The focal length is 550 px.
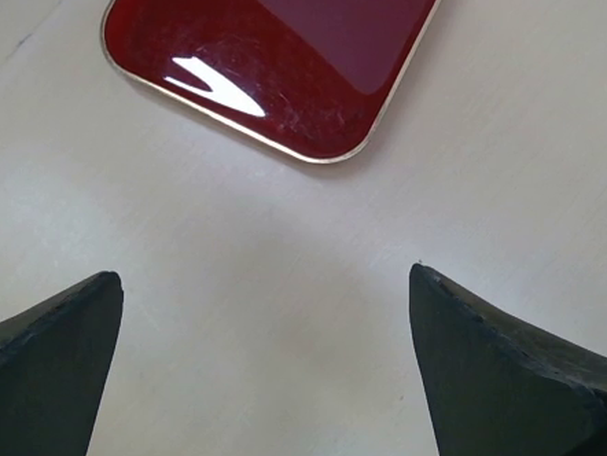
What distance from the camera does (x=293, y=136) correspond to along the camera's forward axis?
0.30 meters

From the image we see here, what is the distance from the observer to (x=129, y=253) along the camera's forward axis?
0.30m

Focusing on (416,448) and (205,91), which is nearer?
(416,448)

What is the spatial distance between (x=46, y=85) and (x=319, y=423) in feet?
0.82

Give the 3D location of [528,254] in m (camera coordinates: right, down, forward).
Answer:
(0.117, 0.014, 0.288)

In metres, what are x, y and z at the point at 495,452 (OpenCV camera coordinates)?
(0.031, 0.037, 0.091)

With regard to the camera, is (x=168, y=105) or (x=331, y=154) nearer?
(x=331, y=154)

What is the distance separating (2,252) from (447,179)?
0.26 metres

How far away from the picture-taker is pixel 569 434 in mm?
68

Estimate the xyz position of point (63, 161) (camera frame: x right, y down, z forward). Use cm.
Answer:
(-14.1, -3.9, 31.2)

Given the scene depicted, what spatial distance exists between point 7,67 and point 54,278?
0.13 metres

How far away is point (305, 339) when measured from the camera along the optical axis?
293 mm

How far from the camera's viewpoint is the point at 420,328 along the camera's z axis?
0.14 m

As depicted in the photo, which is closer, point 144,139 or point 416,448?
point 416,448

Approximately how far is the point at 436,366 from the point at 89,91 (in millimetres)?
270

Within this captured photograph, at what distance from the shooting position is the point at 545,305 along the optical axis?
285mm

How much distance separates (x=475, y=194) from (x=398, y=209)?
0.04 m

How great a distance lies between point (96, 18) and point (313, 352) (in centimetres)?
23.4

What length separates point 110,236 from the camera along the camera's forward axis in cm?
30.6

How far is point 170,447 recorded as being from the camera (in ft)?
0.96

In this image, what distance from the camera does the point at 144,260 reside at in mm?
303
